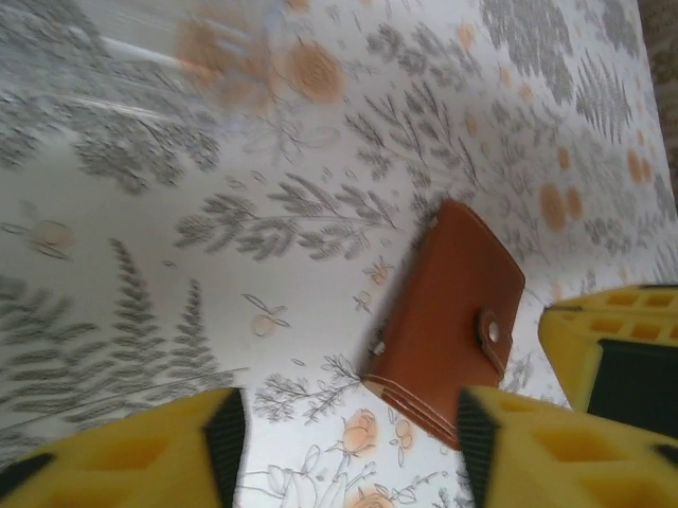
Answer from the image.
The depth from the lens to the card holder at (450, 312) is 7.8 inches.
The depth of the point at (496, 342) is 8.4 inches.
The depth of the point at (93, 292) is 4.9 inches.
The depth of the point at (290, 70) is 7.1 inches.
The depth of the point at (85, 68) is 5.1 inches.
